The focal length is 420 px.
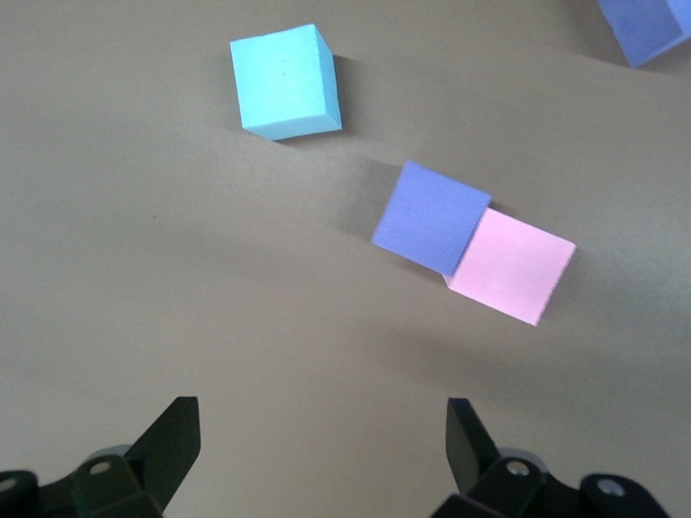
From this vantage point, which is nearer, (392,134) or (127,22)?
(392,134)

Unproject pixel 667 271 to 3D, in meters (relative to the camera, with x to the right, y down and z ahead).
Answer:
(0.242, 0.006, 0.314)

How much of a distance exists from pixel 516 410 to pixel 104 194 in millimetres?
410

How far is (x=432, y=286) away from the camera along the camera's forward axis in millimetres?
344

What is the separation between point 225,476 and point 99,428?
0.450 feet

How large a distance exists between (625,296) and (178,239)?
374mm

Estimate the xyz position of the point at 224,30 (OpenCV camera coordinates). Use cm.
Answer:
(-10.3, -19.3, 34.3)

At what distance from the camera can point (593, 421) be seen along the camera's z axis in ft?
1.11

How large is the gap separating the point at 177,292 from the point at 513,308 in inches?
11.24

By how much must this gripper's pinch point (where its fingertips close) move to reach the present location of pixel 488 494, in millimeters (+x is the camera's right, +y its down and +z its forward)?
(42, -10, -70)

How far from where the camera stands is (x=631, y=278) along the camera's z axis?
31.9 cm

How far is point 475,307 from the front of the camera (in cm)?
34.1

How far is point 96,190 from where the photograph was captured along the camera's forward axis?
1.250 feet

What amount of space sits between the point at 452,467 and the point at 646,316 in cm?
26.8

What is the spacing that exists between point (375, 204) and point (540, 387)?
7.98 inches

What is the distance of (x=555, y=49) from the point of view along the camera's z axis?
30.6 centimetres

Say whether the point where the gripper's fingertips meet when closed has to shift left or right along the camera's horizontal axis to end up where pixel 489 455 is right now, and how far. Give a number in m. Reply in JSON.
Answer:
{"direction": "right", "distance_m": 0.049}

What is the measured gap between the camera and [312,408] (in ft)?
1.23

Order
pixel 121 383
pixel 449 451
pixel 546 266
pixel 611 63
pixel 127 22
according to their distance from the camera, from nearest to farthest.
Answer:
pixel 449 451
pixel 546 266
pixel 611 63
pixel 127 22
pixel 121 383

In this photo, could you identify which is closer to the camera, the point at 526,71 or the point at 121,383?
the point at 526,71

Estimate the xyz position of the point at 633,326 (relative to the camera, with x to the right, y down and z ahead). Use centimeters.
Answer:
(22.2, 4.9, 32.4)

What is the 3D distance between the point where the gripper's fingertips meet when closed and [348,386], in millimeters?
209

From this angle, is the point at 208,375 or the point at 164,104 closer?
the point at 164,104

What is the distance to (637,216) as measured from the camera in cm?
31.2

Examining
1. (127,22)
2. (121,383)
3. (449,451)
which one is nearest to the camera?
(449,451)

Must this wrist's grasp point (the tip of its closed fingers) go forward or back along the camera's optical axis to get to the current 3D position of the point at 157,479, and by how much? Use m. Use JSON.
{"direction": "back", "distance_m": 0.045}

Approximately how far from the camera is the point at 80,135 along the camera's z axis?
0.38 meters
